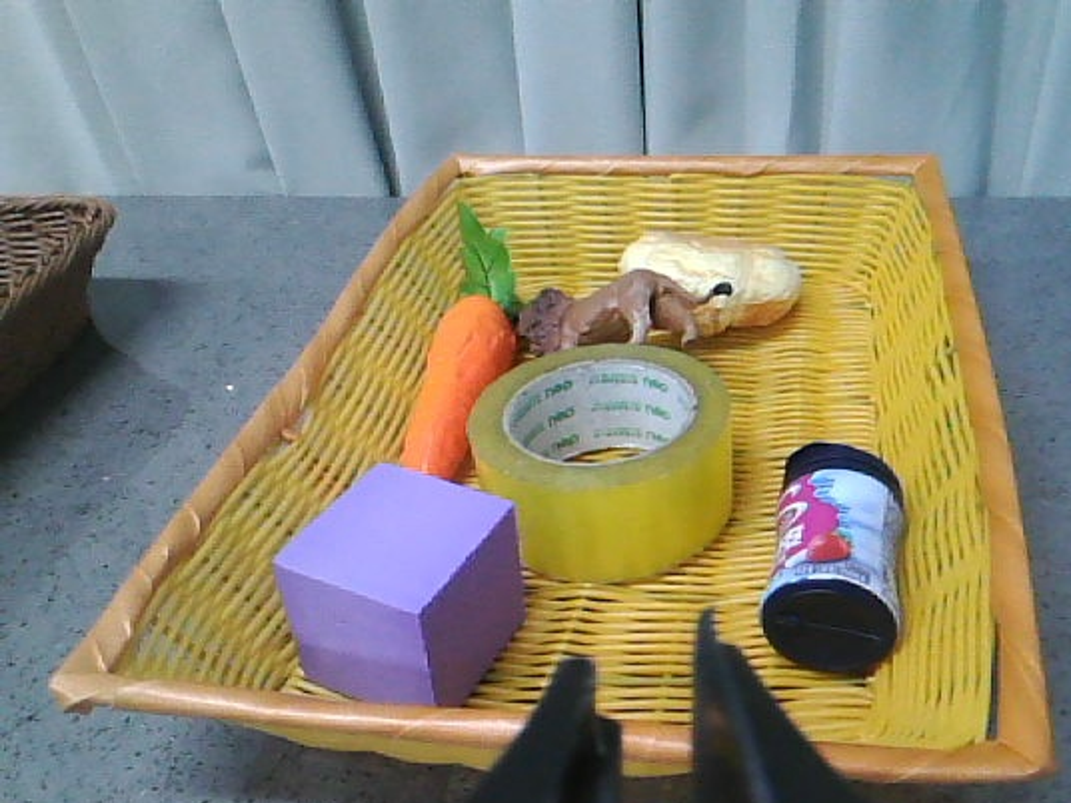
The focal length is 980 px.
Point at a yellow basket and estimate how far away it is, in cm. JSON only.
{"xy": [876, 364], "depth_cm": 50.1}
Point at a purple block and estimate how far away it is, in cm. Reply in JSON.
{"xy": [402, 584], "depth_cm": 31.9}
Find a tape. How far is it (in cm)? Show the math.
Position in the image: (610, 520)
Opposite edges: (476, 462), (730, 462)
Size in the image = 730 - 476 = 254 px
Real size ~ 10.2 cm
Distance = focal length * real size / size in the image = 980 * 10.2 / 254 = 39.4 cm
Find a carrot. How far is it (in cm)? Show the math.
Position in the image: (472, 348)
Opposite edges: (432, 335), (513, 355)
Size in the image = sqrt((513 - 432)**2 + (355 - 335)**2) = 83 px
Real size ~ 4.1 cm
Distance = focal length * real size / size in the image = 980 * 4.1 / 83 = 48.4 cm
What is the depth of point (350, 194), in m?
0.744
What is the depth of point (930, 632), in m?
0.335
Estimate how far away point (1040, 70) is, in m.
0.647
